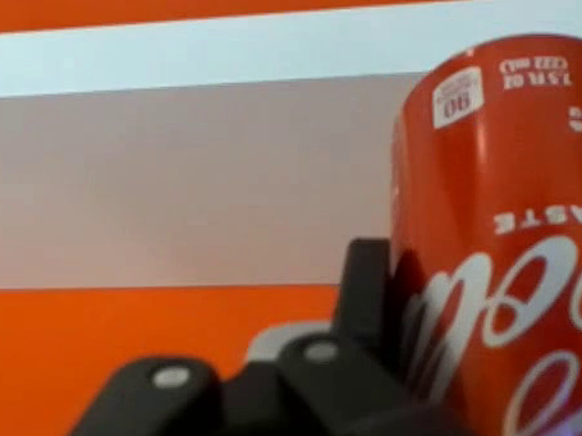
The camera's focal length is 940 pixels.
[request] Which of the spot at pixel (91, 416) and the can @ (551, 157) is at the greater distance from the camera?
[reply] The can @ (551, 157), it's more distant.
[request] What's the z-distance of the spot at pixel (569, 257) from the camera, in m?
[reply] Looks like 0.132 metres.
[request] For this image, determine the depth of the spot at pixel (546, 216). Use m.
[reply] The depth is 0.138 metres.
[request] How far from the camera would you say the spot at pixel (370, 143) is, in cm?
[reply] Roughly 32.8 centimetres.
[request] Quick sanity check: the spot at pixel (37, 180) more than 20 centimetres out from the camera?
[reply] yes
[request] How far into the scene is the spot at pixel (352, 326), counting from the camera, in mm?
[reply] Close to 132 millimetres.
